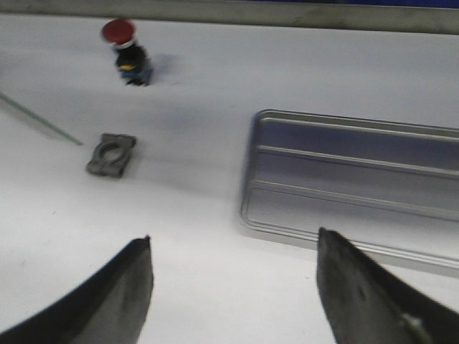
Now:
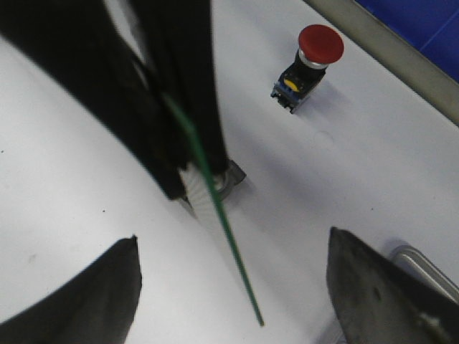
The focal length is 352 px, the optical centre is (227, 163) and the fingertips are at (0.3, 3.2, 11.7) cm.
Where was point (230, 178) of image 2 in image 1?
[124, 145]
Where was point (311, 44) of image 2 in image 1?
[112, 34]
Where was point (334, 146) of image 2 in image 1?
[187, 87]
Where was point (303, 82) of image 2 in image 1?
[132, 60]
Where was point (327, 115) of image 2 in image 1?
[172, 73]
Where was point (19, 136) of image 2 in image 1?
out of view
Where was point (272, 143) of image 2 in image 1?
[142, 110]
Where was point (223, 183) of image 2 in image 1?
[119, 152]
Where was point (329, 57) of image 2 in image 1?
[127, 34]
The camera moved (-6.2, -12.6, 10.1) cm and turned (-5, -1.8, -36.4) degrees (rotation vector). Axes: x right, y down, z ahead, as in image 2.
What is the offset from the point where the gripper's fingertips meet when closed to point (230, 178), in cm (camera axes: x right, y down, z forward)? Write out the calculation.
Match in image 1: (124, 145)
Lens distortion: small
Corrected for the turn = (124, 145) rotated by (5, 1.8, 36.4) degrees = (174, 61)
Parallax in y = 61 - 178 = -117 px
Pixels from centre = 61 - 163 = -102 px
Depth = (focal length * move down - pixels from centre * move ahead) / parallax = (352 * (-12.6) - (-102) * 10.1) / (-117) = (-4435.2 - (-1030.2)) / (-117) = -3405 / (-117) = 29.1 cm
Right of the camera = (x - centre x) * depth / focal length = (230 - 227) * 29.1 / 352 = 0.2 cm
Down from the camera = (y - centre y) * depth / focal length = (178 - 163) * 29.1 / 352 = 1.2 cm
From the fingertips = (right, down, depth) - fingertips = (0.2, 1.2, 29.1) - (0.3, 3.2, 11.7) = (-0.1, -2.0, 17.4) cm
Between the fingers? no
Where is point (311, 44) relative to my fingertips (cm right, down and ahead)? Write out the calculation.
Match in image 1: (112, 34)
Lens distortion: small
Corrected for the turn = (112, 34) rotated by (5, 1.8, 36.4) degrees = (231, -41)
Parallax in y = -41 - 44 = -85 px
Pixels from centre = -41 - 163 = -204 px
Depth = (focal length * move down - pixels from centre * move ahead) / parallax = (352 * (-12.6) - (-204) * 10.1) / (-85) = (-4435.2 - (-2060.4)) / (-85) = -2374.8 / (-85) = 27.9 cm
Right of the camera = (x - centre x) * depth / focal length = (311 - 227) * 27.9 / 352 = 6.7 cm
Down from the camera = (y - centre y) * depth / focal length = (44 - 163) * 27.9 / 352 = -9.4 cm
From the fingertips = (right, down, depth) - fingertips = (6.7, -9.4, 27.9) - (0.3, 3.2, 11.7) = (6.4, -12.6, 16.2) cm
Between the fingers? no
